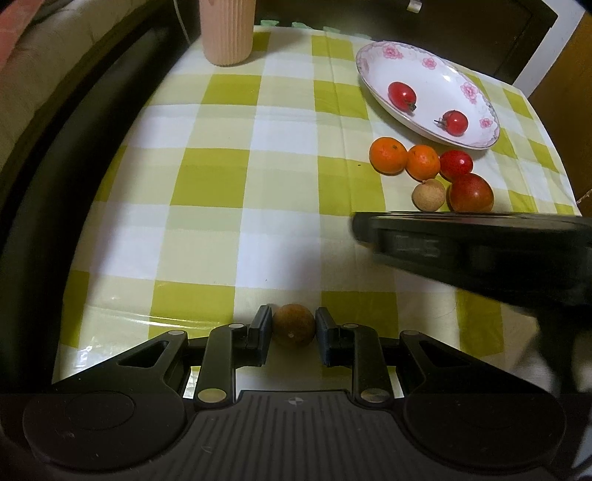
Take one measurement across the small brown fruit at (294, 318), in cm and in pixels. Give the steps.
True size ≈ 2.4 cm
Edges: (294, 303), (294, 347)
Size in the image = 347 - 303 = 44 px
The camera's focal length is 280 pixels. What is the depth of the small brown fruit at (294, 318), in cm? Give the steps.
Distance from the camera = focal length * true size / size in the image = 280 * 2.4 / 44 = 15.3 cm
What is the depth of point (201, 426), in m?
0.05
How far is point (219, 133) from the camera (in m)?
0.21
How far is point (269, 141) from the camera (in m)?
0.22
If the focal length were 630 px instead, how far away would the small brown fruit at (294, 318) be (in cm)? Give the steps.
Distance from the camera = focal length * true size / size in the image = 630 * 2.4 / 44 = 34.4 cm
